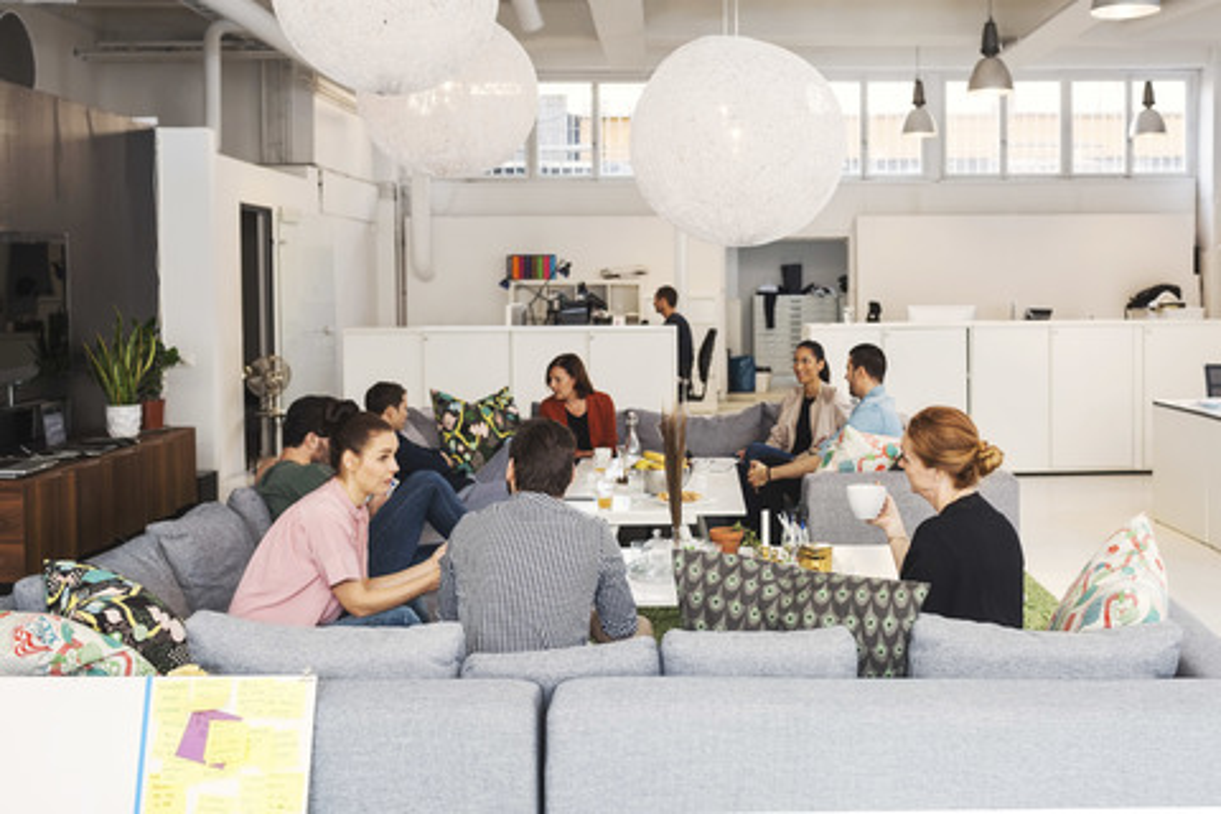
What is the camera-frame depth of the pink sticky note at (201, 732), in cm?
233.0
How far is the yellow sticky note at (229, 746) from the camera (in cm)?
233.2
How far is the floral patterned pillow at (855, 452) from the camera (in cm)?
609.0
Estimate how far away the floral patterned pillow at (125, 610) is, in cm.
301.2
